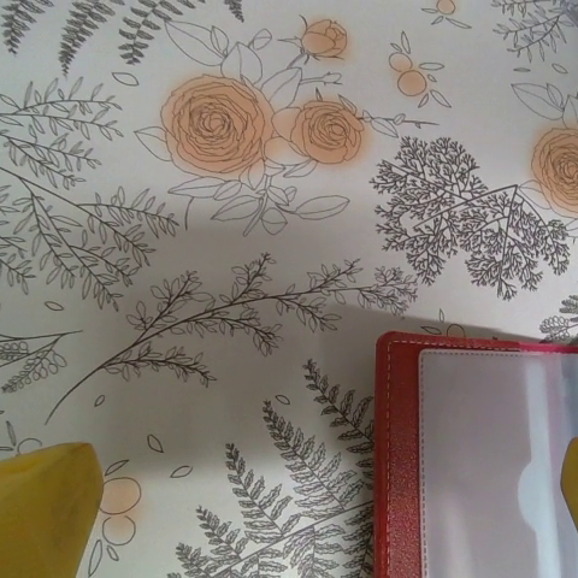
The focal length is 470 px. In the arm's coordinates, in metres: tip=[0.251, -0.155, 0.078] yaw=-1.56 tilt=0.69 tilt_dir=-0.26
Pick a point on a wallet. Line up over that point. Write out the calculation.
Wallet: at (478, 416)
Where the gripper would land: (288, 432)
Offset right in the image: about 0.064 m
Offset up in the image: about 0.004 m
Image right, in the arm's axes = (cos(yaw), sin(yaw)) = (cos(-1.56), sin(-1.56)) = (0.011, -1.000)
Image up, in the arm's axes = (-sin(yaw), cos(yaw)) = (1.000, 0.011)
Move = offset right * image right + offset up * image up = 0.064 * (0.011, -1.000) + 0.004 * (1.000, 0.011) = (0.005, -0.064) m
Target = tip + move = (0.251, -0.155) + (0.005, -0.064) = (0.256, -0.219) m
Length of the move = sqrt(0.005^2 + (-0.064)^2) = 0.064 m
Lined up before the move (within 0.02 m)? 0.064 >= 0.02, so no
